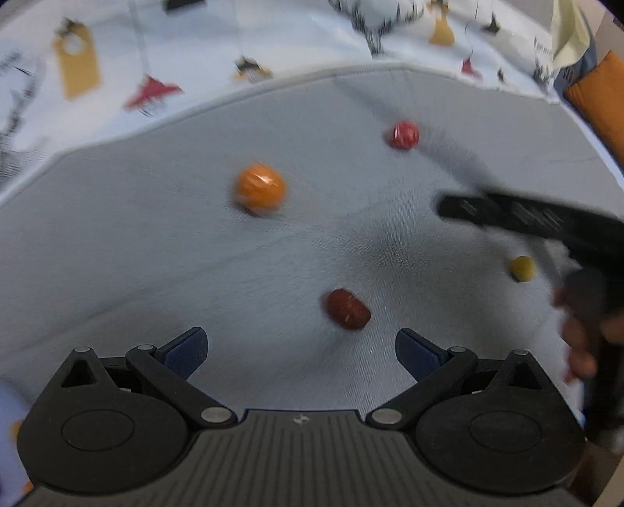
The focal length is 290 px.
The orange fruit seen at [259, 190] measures 4.2 cm across.
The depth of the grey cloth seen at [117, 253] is 20.4 cm.
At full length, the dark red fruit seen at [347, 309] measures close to 3.5 cm.
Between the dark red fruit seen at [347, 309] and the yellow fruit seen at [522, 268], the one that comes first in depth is the dark red fruit.
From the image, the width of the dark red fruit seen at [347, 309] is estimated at 2.4 cm.
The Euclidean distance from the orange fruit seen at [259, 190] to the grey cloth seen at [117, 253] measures 13.0 cm.
